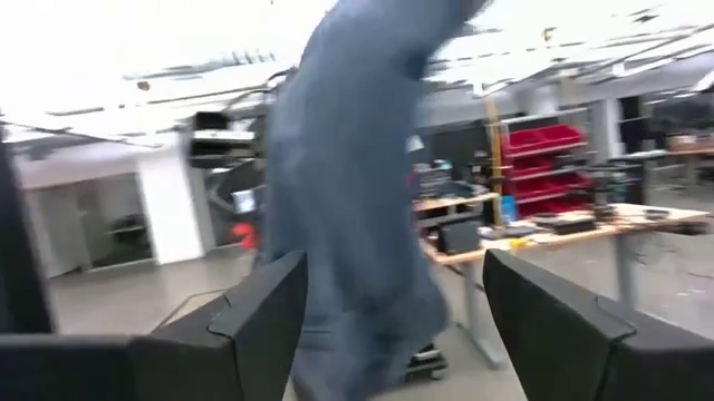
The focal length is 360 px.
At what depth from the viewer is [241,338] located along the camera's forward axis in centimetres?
6.1

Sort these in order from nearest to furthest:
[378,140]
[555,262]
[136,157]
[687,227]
1. [378,140]
2. [687,227]
3. [555,262]
4. [136,157]

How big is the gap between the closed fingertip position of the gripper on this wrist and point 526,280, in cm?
3.9

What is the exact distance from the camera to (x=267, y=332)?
73 mm

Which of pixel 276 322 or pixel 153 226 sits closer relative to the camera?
pixel 276 322

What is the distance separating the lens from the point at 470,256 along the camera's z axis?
7.229ft

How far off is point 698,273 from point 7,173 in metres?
4.286

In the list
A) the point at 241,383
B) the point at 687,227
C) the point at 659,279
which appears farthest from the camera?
the point at 659,279

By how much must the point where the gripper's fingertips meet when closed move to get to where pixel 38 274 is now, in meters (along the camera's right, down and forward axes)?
(-0.472, 0.085, 0.401)

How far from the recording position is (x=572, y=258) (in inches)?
149.42

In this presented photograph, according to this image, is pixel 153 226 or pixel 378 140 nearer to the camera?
pixel 378 140

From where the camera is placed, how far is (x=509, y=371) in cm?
220.2

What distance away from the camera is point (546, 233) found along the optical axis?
2378mm

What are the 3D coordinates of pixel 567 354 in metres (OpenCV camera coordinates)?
(0.040, 0.029, 0.068)

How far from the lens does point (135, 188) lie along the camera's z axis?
17.642ft

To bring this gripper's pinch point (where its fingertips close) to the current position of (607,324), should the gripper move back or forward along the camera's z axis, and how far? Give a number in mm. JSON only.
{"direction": "back", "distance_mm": 48}

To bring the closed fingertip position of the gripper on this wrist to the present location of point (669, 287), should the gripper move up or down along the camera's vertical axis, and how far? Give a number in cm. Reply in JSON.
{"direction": "down", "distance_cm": 67.4}

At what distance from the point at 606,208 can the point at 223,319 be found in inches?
128.45

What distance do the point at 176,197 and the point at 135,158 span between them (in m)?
0.806

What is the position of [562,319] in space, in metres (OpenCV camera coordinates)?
(0.040, 0.023, 0.069)

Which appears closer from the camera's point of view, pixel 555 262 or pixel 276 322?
pixel 276 322

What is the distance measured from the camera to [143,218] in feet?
17.889

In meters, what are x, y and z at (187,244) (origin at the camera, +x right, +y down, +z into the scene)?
(-2.700, 0.664, 5.644)

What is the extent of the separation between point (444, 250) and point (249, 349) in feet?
7.588

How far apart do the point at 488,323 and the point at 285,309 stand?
313.4 cm

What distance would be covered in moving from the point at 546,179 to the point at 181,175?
206.24 inches

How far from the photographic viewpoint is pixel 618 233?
7.464ft
